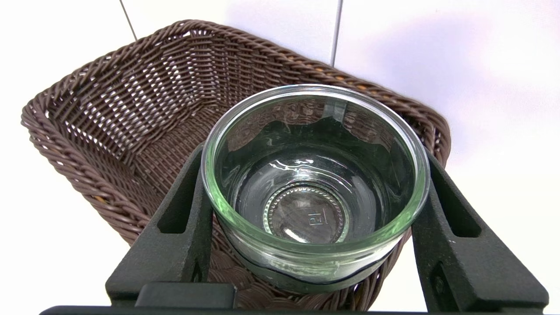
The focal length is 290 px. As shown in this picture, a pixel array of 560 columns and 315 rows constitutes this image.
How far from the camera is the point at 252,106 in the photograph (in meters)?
0.12

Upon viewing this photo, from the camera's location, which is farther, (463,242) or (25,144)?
(25,144)

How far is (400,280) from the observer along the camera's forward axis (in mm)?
245

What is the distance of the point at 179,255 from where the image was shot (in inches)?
2.97

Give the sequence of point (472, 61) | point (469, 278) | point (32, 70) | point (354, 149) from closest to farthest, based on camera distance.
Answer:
point (469, 278)
point (354, 149)
point (472, 61)
point (32, 70)

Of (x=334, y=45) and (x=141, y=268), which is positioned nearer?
(x=141, y=268)

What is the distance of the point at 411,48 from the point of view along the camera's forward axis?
8.01 inches

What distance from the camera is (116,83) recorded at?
27.4cm

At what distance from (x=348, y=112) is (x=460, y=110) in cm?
13.1

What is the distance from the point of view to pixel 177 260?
0.07 metres

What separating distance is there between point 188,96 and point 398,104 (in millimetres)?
236

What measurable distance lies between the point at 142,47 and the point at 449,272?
31.1cm

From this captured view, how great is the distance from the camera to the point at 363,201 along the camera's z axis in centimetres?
13.2

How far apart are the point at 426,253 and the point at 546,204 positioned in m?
0.18

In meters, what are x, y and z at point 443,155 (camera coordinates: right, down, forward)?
(0.109, -0.004, 0.192)

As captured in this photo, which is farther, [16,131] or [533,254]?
[16,131]

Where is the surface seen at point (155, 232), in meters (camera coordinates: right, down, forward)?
(-0.037, 0.021, 0.082)

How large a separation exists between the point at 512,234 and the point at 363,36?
20.7cm

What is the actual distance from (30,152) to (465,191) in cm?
46.7

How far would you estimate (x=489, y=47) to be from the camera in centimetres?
17.2

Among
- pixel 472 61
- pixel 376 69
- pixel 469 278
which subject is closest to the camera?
pixel 469 278

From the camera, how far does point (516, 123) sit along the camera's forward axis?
0.613ft

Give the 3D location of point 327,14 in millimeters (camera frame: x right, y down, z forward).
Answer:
(37, -121, 233)
